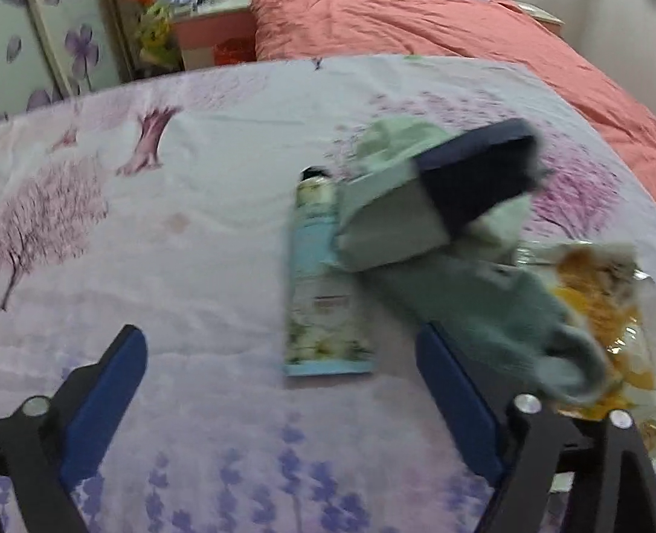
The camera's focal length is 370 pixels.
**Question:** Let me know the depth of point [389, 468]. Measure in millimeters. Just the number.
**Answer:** 132

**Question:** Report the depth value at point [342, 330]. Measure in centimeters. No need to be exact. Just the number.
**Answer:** 16

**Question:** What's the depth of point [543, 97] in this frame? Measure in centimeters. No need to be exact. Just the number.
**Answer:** 33

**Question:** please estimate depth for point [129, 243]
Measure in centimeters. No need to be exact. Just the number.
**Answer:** 20

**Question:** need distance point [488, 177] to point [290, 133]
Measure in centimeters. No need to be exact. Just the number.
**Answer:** 17

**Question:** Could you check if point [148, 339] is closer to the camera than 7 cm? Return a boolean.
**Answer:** False

